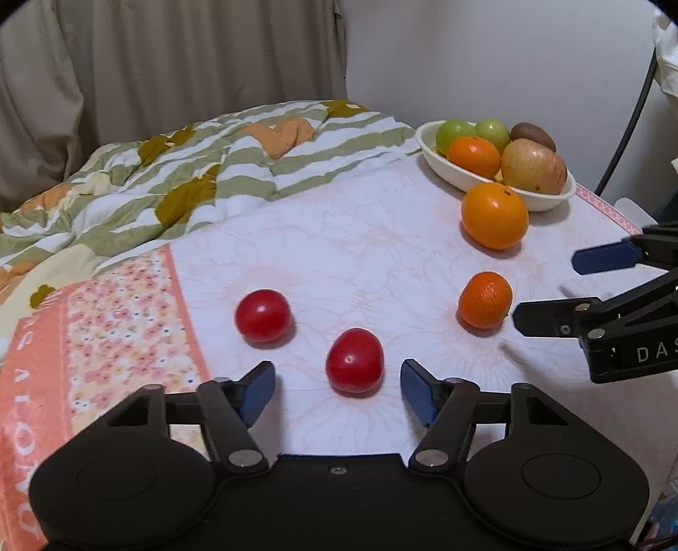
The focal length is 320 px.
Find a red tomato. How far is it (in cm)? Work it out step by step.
Pixel: (354, 364)
Endpoints: (354, 328), (354, 393)
Size in the image = 393 - 328 = 65 px
Actual size ≈ 3.4 cm
Distance = focal length · actual size / size in the image = 320 · 3.4 / 65 = 16.7 cm
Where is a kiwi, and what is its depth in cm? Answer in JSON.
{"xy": [528, 131], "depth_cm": 30.5}
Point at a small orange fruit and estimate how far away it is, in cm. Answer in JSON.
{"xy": [474, 154], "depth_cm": 27.9}
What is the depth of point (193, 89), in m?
0.999
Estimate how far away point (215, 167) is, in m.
0.710
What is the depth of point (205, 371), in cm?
17.2
